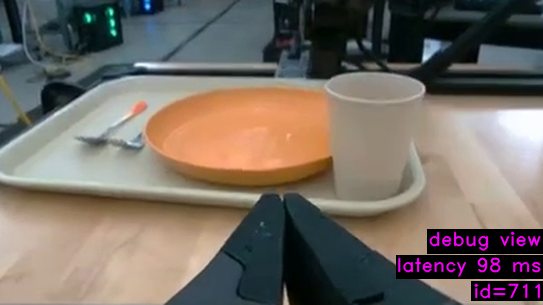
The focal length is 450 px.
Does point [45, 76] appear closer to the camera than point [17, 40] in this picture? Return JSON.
{"value": true}
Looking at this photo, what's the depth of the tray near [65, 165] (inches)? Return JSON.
{"value_in": 19.6}
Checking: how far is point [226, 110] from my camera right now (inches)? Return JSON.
{"value_in": 23.9}
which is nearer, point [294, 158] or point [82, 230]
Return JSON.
{"value": "point [82, 230]"}
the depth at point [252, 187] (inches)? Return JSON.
{"value_in": 17.5}
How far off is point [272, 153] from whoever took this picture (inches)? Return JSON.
{"value_in": 20.1}
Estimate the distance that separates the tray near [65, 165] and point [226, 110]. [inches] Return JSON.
{"value_in": 8.6}
